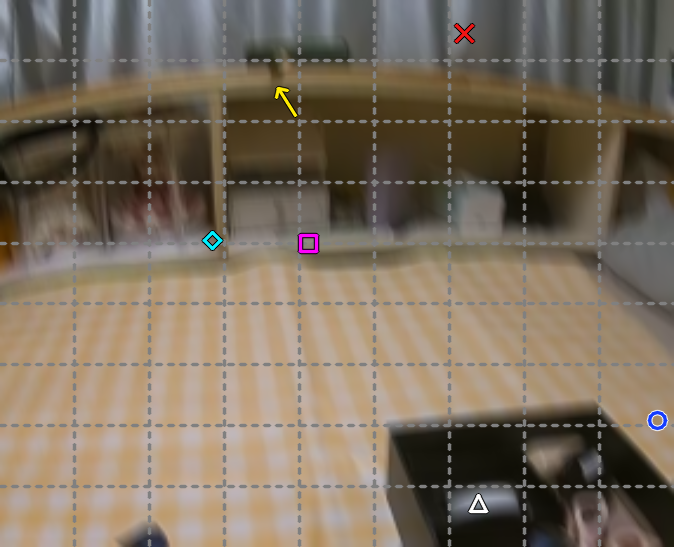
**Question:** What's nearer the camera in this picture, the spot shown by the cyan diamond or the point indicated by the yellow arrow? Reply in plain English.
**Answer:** The nearer one is the point indicated by the yellow arrow.

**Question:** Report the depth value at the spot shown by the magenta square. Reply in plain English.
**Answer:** Around 0.872 m.

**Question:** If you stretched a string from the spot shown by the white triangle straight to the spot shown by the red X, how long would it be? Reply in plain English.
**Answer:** That's roughly 1.016 m.

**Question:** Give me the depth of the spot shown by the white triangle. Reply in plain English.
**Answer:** 0.331 m or so.

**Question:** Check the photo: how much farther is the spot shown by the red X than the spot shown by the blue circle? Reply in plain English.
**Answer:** 0.560 m more distance.

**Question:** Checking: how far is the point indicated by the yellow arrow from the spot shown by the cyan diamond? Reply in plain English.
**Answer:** It comes to 0.273 m.

